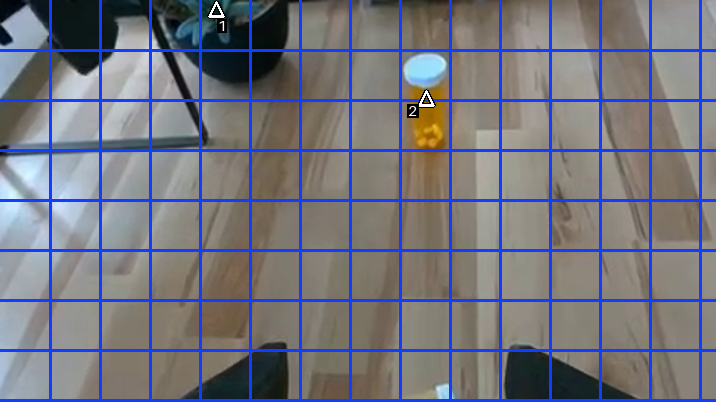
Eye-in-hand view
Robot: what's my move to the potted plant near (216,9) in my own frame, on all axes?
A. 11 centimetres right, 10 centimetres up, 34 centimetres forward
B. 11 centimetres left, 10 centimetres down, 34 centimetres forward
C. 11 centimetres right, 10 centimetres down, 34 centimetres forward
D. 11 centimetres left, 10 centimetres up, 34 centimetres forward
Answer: D
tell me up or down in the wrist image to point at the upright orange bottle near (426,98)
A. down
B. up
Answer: B
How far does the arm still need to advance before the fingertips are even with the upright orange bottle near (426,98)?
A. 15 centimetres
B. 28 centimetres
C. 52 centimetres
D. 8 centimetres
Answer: B
